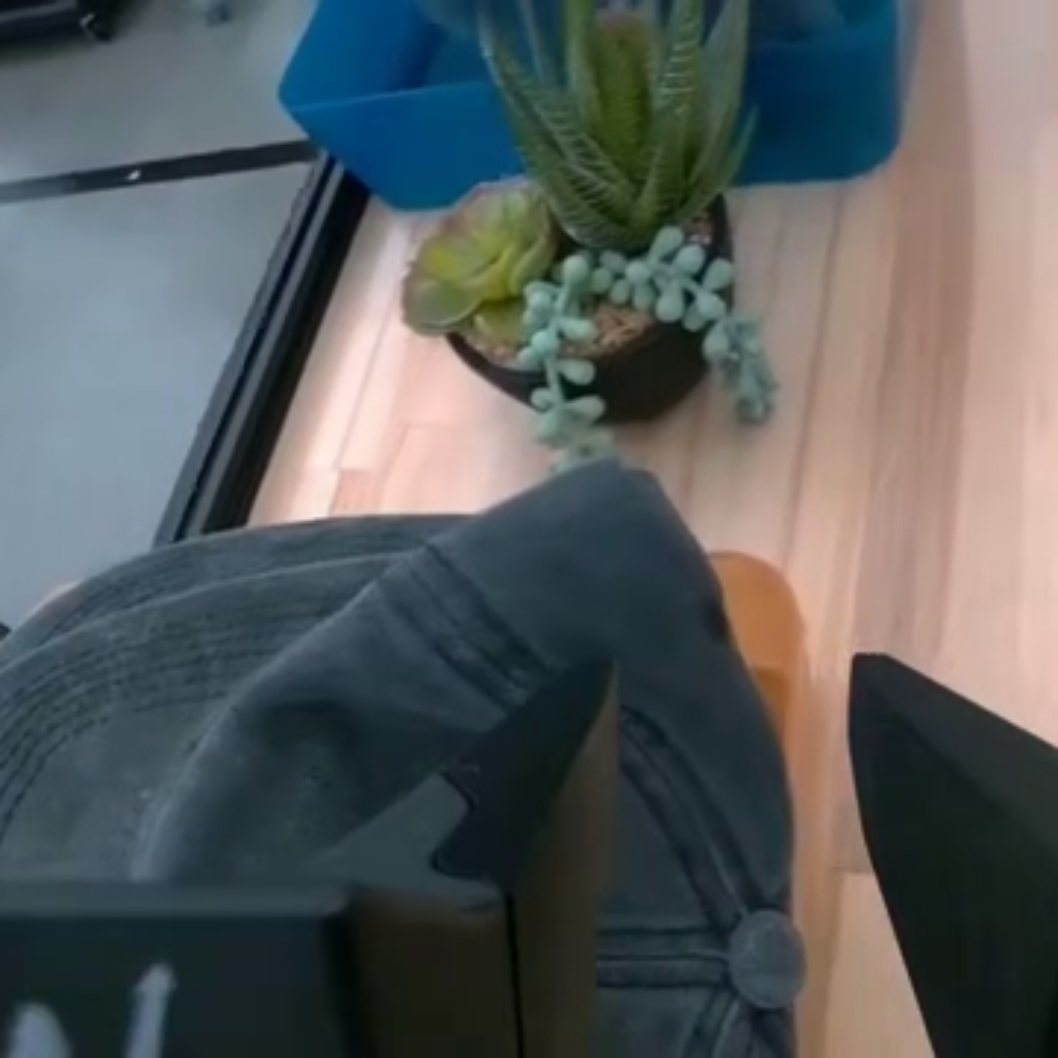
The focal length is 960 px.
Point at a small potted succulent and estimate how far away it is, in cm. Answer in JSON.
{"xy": [568, 280], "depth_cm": 27.9}
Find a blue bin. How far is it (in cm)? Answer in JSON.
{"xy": [386, 116], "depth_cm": 37.4}
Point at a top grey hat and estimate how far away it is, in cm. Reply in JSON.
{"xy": [204, 747], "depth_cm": 16.8}
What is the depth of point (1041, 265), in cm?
31.9
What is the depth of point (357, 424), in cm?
39.0
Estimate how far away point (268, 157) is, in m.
2.011
